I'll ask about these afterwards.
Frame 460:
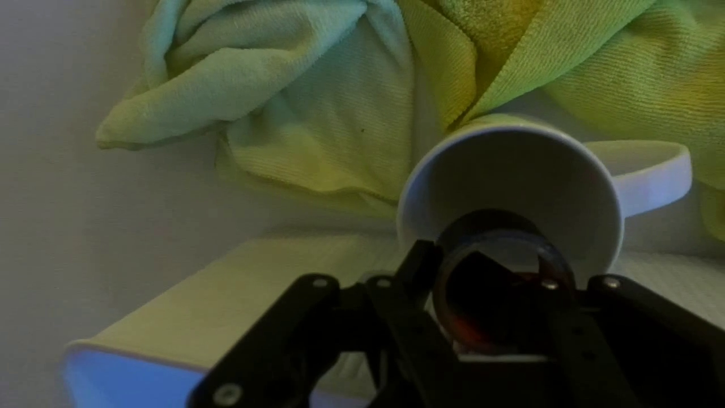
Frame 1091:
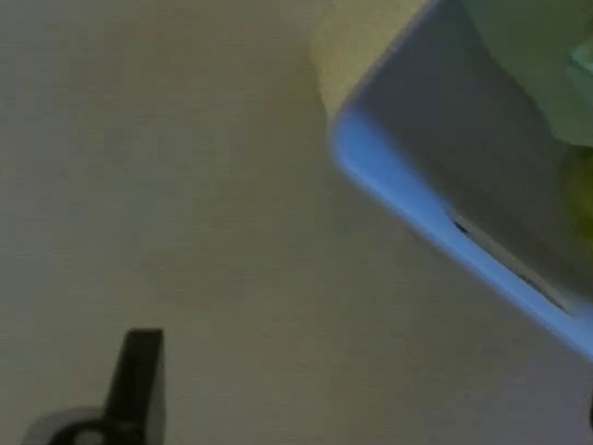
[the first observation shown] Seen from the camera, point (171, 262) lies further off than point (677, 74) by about 18.4 cm.
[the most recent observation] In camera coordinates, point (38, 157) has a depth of 49.8 cm.
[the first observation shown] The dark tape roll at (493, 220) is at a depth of 15.2 cm.
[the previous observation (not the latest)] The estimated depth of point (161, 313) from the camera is 19.4 cm.
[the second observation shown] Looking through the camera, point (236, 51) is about 48.1 cm away.
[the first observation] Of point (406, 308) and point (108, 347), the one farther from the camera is point (108, 347).
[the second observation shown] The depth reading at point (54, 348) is 56.0 cm.
